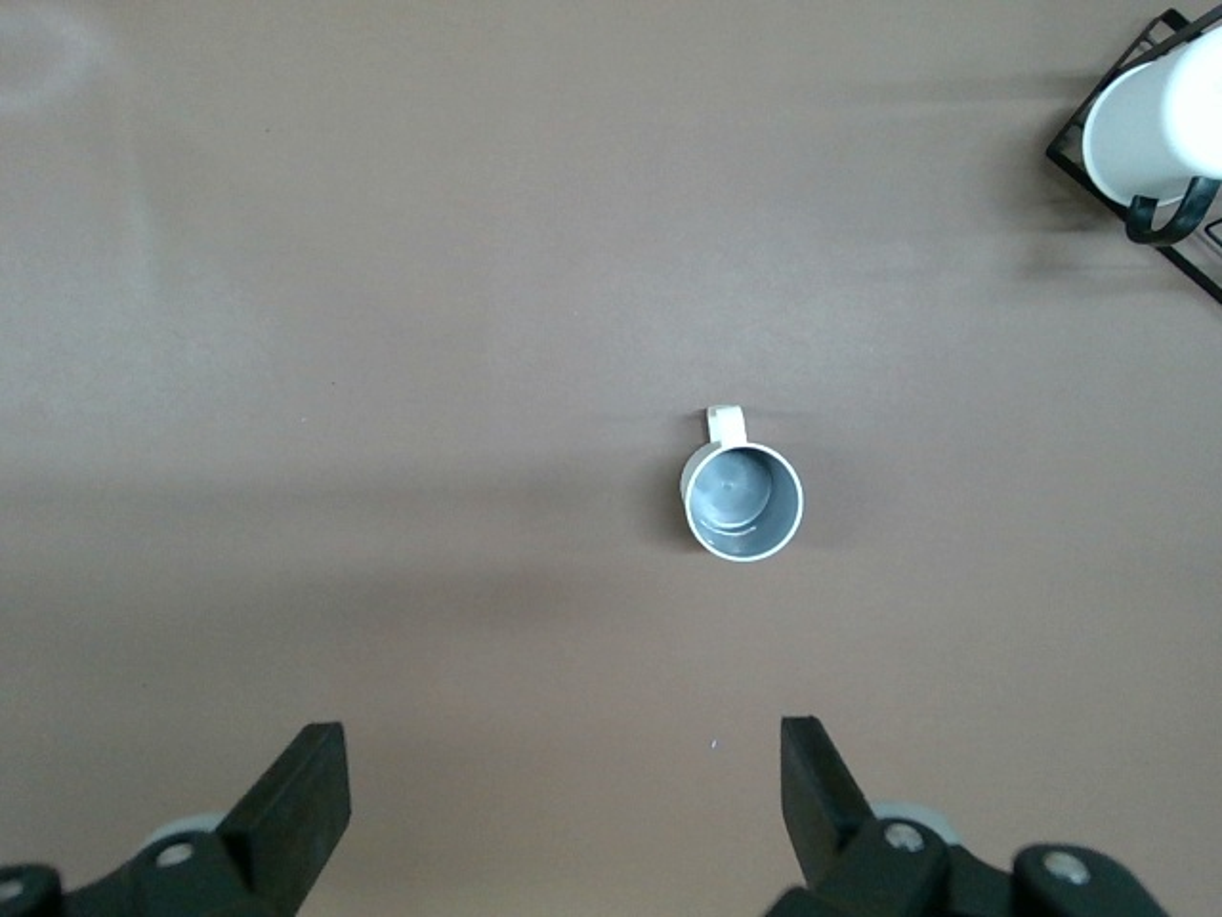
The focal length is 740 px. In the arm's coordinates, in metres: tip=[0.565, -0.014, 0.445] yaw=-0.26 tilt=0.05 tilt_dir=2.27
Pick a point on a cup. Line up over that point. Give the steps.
Cup: pixel (739, 488)
Where the gripper would land: (622, 488)
Error right in the picture ≈ 0.095 m
Error up in the picture ≈ 0.001 m
Picture right, in the arm's axes = (cos(yaw), sin(yaw)) = (cos(-0.26), sin(-0.26)) = (0.966, -0.257)
Picture up, in the arm's axes = (-sin(yaw), cos(yaw)) = (0.257, 0.966)
Move = error right · picture right + error up · picture up = 0.095 · (0.966, -0.257) + 0.001 · (0.257, 0.966) = (0.092, -0.023) m
New position = tip + move = (0.565, -0.014) + (0.092, -0.023) = (0.657, -0.037) m
Distance to move = √(0.092² + (-0.023)²) = 0.095 m
Lined up before the move (within 0.02 m)? 0.095 ≥ 0.02, so no
